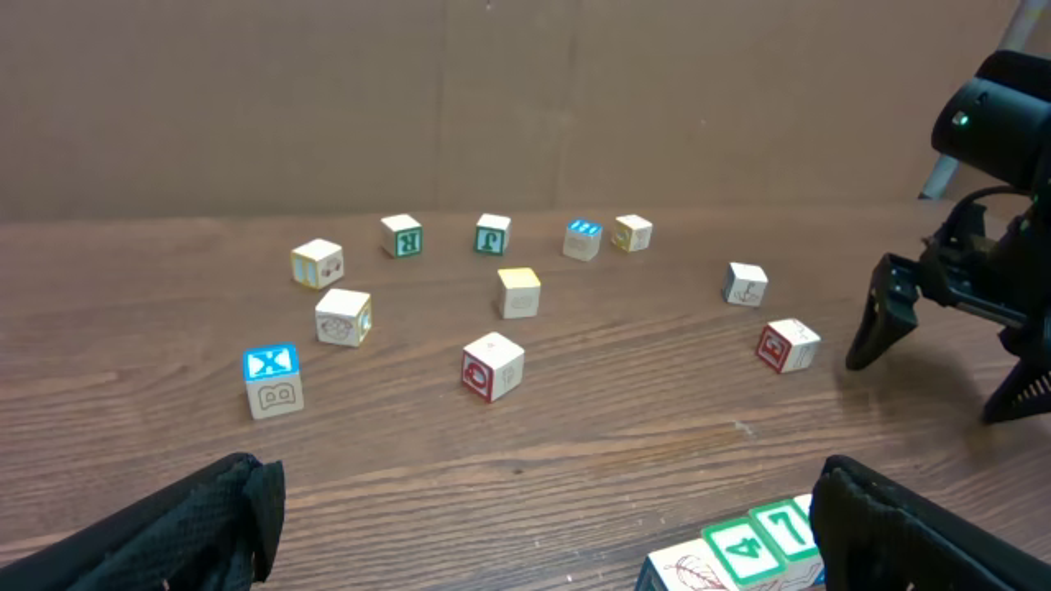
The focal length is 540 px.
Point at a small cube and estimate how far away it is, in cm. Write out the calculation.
Position in the image: (495, 358)
Opposite edges: (467, 384), (518, 345)
Apparent size = sqrt((518 - 467)**2 + (384 - 345)**2) = 64 px
Real size ~ 4.3 cm
Distance = focal length * real size / apparent size = 540 * 4.3 / 64 = 36.3 cm
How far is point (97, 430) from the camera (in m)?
0.300
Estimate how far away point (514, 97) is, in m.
0.597
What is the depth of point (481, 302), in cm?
46.3
